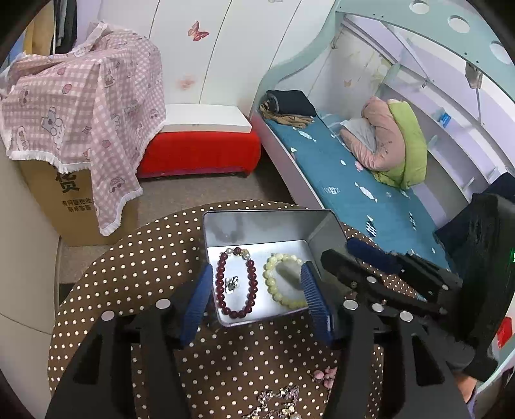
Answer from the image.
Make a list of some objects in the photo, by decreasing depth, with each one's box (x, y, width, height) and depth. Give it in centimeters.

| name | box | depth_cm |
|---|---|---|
| folded black clothing | [267, 90, 49, 27] | 112.8 |
| green blanket | [373, 102, 54, 88] | 105.5 |
| white flat box | [161, 104, 91, 29] | 97.1 |
| silver metal tray | [203, 210, 143, 117] | 24.9 |
| pale yellow bead bracelet | [263, 253, 44, 56] | 22.5 |

